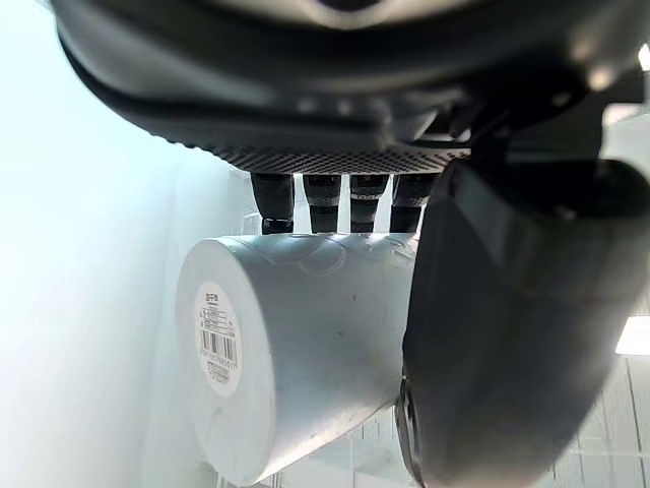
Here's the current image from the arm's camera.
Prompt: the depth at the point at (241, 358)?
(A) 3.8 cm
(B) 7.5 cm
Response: B

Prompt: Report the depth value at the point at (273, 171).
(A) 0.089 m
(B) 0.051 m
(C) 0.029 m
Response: A

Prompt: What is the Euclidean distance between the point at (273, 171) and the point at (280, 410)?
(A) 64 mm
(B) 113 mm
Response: A

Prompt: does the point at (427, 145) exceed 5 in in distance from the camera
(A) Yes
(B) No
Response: B

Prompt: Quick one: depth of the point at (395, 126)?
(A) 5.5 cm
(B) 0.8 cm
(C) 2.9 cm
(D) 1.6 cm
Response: A

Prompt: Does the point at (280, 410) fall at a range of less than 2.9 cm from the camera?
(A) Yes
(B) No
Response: B

